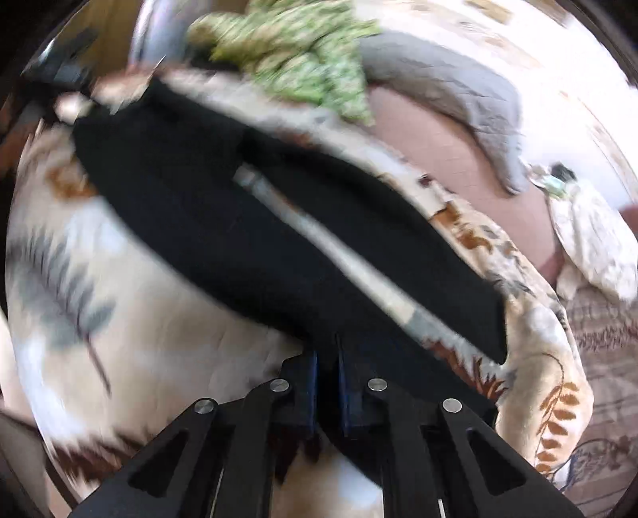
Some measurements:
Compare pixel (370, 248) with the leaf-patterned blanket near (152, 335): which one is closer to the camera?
leaf-patterned blanket near (152, 335)

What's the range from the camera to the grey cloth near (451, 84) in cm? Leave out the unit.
37.1

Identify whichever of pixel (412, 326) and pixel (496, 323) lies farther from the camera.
pixel (496, 323)

